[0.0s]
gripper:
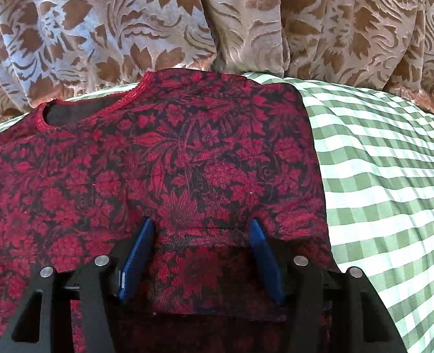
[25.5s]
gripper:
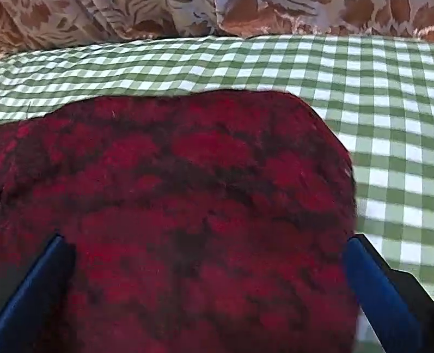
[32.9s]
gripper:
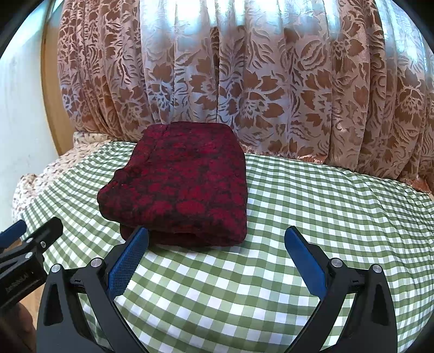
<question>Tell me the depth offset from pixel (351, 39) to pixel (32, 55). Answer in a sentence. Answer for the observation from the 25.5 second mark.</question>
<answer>It's 7.9 inches farther away.</answer>
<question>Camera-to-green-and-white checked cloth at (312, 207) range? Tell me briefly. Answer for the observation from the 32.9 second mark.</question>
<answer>Roughly 12.1 inches.</answer>
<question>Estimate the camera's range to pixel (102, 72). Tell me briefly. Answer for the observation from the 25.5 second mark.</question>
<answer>Maybe 17.2 inches.</answer>
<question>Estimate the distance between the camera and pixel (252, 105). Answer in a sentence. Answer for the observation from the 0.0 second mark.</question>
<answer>Pixel (252, 105) sits about 5.3 inches away.</answer>
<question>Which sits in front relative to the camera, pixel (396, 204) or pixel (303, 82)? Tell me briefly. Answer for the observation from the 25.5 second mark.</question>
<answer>Going with pixel (396, 204).</answer>
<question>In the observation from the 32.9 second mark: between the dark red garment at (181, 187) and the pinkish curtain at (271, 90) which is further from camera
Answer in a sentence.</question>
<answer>My answer is the pinkish curtain.</answer>
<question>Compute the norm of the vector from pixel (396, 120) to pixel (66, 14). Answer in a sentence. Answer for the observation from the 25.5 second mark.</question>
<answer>I'd say 20.7 inches.</answer>
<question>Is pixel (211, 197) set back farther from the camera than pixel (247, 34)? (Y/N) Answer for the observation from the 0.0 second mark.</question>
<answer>N.</answer>
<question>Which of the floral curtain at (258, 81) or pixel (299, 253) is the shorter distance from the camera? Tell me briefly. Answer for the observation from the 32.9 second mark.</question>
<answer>Should be pixel (299, 253).</answer>
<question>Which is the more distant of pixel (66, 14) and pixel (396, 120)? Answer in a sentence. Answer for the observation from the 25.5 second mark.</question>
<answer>Pixel (66, 14) is deeper.</answer>
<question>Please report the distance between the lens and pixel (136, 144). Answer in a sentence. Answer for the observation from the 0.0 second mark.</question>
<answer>It's roughly 4.6 inches from the lens.</answer>
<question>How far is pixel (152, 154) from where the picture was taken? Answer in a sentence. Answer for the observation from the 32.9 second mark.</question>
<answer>Its depth is about 10.7 inches.</answer>
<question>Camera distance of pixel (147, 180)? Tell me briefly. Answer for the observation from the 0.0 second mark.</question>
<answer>Somewhere near 4.4 inches.</answer>
